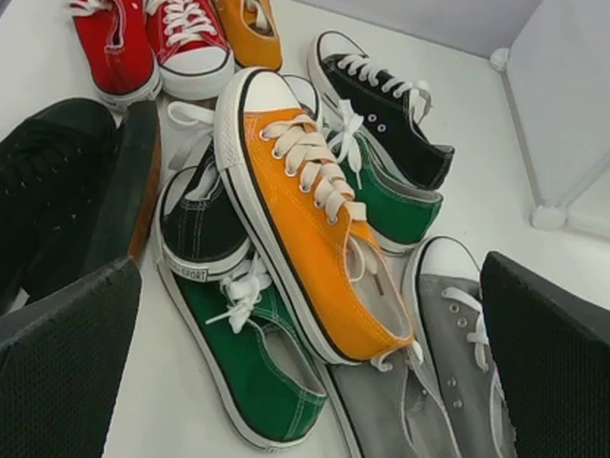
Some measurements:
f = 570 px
- Would a coin placed midway between the black shoe at [41, 173] and the orange shoe at [301, 215] be on the right of the orange shoe at [301, 215] in the photo?
- No.
- Between the orange shoe at [301, 215] and the black shoe at [41, 173], which would min() with key set to pixel x return, the black shoe at [41, 173] or the orange shoe at [301, 215]?
- The black shoe.
